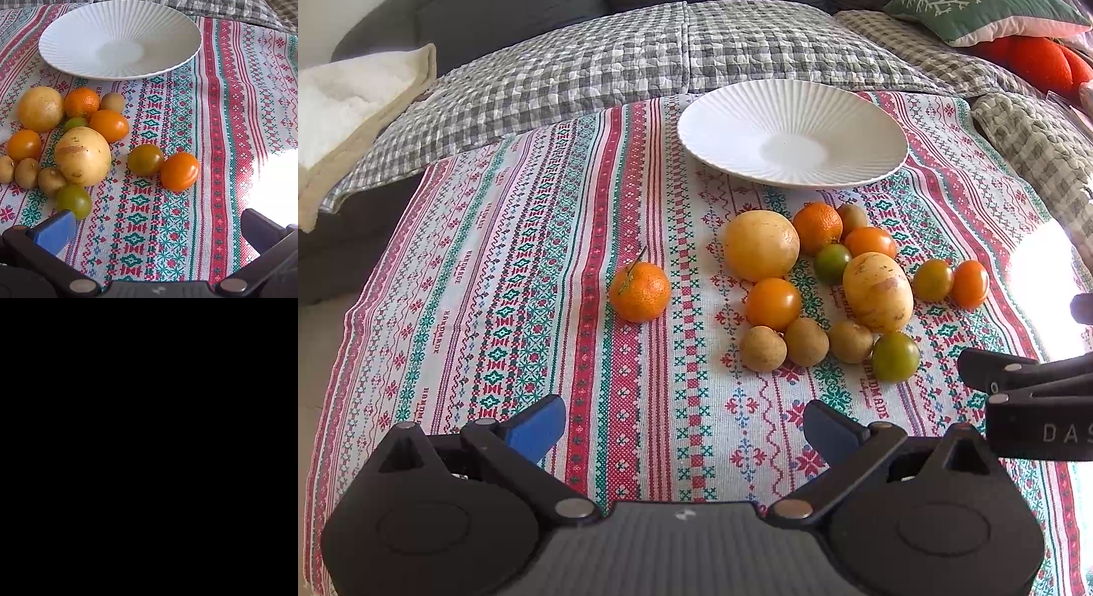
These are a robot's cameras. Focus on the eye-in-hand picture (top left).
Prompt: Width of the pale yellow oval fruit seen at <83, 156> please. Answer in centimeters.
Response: About 4.6 cm.

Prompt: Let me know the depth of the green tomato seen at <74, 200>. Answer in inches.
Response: About 7.4 in from the camera.

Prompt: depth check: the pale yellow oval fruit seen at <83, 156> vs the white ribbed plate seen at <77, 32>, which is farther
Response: The more distant is the white ribbed plate.

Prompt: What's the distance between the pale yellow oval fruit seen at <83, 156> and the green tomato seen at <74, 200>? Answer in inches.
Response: They're about 1.4 in apart.

